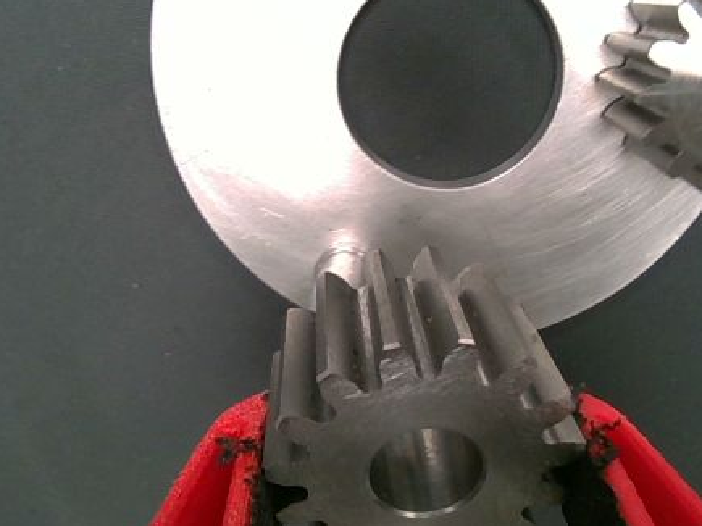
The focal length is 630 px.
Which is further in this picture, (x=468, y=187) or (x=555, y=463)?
(x=468, y=187)

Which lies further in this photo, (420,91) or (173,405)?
(173,405)

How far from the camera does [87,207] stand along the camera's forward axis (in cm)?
16.5

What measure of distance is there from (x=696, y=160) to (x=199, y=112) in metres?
0.11

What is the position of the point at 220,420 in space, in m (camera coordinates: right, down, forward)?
(-0.017, 0.021, 0.083)

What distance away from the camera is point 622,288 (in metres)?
0.16

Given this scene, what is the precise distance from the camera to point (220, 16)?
0.448 feet

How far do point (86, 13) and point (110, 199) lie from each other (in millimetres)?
46

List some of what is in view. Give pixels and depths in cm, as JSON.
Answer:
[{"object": "silver planetary gear", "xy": [420, 454], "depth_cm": 9.1}, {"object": "bare carrier pin", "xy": [336, 258], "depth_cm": 15.3}, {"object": "shiny carrier disc", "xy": [259, 171], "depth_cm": 15.0}]

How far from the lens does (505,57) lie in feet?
0.47

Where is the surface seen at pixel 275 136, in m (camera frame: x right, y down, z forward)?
(-0.018, -0.030, 0.147)

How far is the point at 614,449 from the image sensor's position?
0.08 meters

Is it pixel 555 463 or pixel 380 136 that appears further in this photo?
pixel 380 136

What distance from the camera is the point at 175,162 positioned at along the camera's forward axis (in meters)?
0.15

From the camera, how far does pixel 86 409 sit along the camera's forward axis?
0.19 m

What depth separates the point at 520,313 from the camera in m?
0.09

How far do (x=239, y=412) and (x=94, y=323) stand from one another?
0.11m

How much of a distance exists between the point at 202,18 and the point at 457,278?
8.5 cm
